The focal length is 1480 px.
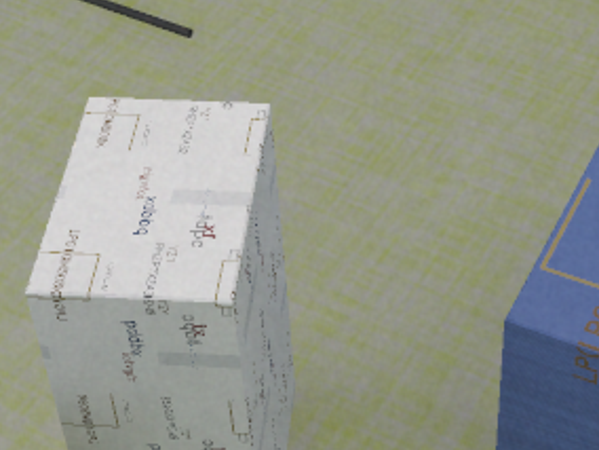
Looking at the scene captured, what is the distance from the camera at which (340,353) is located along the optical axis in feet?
2.08

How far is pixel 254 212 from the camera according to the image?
48.2 cm

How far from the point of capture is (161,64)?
773 mm

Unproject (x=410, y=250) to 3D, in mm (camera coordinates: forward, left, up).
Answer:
(673, -50, -12)

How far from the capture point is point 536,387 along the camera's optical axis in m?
0.52

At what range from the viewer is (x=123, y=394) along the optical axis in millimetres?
486

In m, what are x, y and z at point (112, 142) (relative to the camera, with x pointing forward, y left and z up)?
(0.497, 0.063, 0.028)

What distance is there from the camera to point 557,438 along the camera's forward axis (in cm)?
53.6

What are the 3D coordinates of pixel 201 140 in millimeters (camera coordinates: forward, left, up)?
(496, 33, 28)

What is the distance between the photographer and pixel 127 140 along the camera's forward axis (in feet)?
1.63

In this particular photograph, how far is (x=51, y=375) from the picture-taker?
1.583 feet

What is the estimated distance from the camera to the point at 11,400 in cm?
62.7
